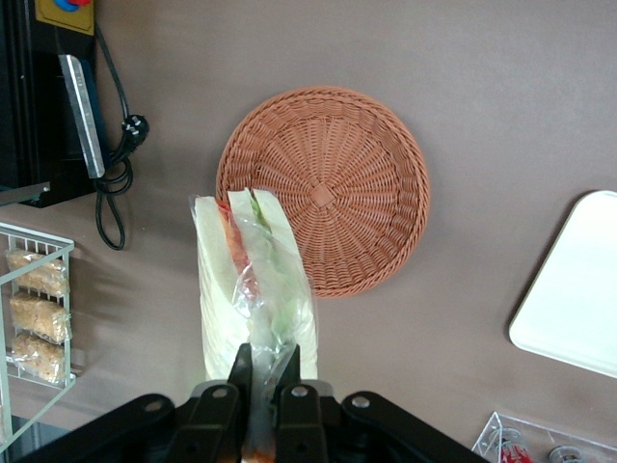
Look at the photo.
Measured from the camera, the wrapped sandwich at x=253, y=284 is eighteen centimetres away.
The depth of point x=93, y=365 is seventy-five centimetres.
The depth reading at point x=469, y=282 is fifty-eight centimetres.
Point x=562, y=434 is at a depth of sixty-four centimetres.
